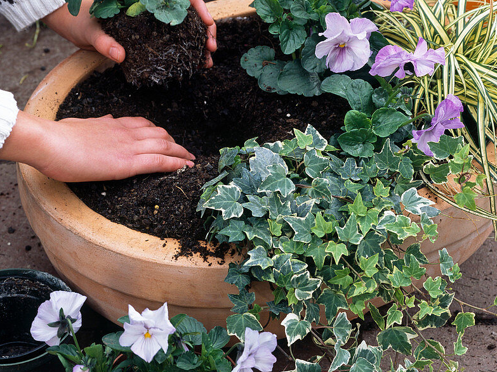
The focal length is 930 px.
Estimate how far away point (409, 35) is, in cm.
86.8
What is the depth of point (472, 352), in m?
0.877
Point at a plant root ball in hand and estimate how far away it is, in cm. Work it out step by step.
Position in the image: (158, 47)
Opposite edges: (103, 30), (204, 53)
Size in the image = √((204 - 103)² + (53 - 30)²) = 104 px
Real size ≈ 9.4 cm
Depth = focal length × real size / size in the image = 930 × 9.4 / 104 = 84.1 cm
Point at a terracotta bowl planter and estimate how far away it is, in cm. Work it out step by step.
Position in the image: (143, 255)
Opposite edges: (25, 209), (461, 262)
Size in the image = √((461 - 25)² + (262 - 209)²) = 439 px
Real size ≈ 36.4 cm
Depth = focal length × real size / size in the image = 930 × 36.4 / 439 = 77.1 cm
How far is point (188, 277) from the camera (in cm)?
73.8
